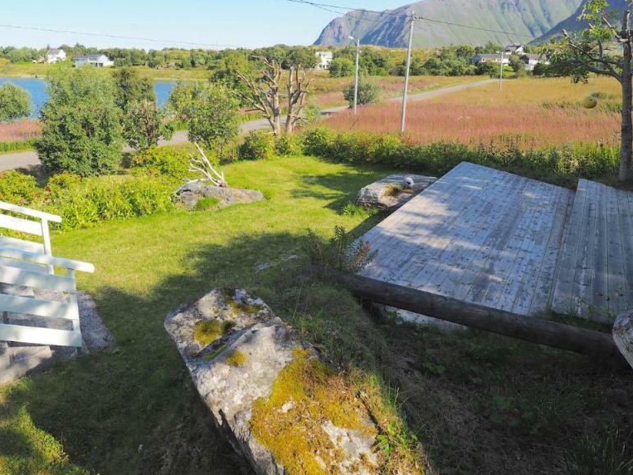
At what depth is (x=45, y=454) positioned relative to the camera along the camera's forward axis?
3415mm

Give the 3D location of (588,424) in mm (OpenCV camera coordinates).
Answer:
(1639, 1108, 2936)

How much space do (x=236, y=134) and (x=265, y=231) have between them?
23.9 ft

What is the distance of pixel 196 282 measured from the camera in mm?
6836

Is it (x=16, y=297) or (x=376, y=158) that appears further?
(x=376, y=158)

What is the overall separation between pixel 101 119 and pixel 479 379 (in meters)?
15.6

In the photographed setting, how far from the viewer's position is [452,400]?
3067mm

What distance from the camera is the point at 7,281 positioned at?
3800 mm

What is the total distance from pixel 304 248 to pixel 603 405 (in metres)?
2.62

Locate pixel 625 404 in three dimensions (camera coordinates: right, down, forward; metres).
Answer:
(2.02, 1.07, 3.17)

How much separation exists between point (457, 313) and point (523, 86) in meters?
47.5

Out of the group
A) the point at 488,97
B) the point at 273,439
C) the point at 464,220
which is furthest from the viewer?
the point at 488,97

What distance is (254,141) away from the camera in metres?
17.9

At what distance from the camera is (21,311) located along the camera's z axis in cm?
401

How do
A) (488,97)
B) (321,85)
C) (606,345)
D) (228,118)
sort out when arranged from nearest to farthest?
(606,345)
(228,118)
(488,97)
(321,85)

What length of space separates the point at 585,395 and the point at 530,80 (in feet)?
200

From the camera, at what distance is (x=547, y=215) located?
9070mm

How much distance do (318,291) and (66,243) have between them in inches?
271

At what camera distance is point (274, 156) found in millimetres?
18251

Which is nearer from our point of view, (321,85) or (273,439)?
(273,439)

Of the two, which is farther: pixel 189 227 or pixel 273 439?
pixel 189 227

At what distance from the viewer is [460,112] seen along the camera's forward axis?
20.7 metres

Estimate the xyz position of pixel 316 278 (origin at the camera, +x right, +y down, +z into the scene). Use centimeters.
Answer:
(-1, 37, 434)
